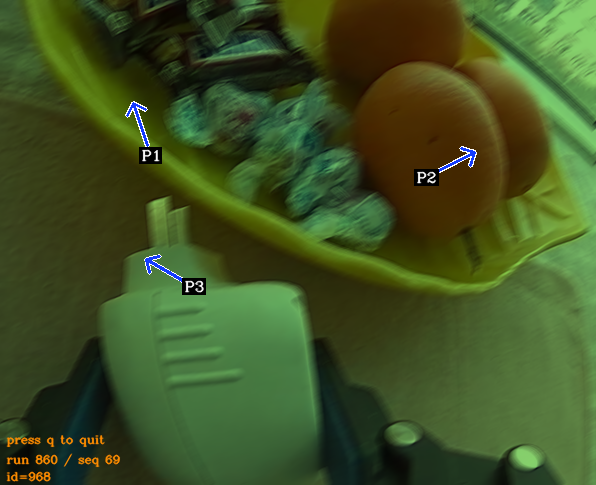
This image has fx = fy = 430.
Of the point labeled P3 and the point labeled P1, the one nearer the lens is the point labeled P3.
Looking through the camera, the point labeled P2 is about 155 mm away.
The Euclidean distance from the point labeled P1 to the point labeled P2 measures 129 mm.
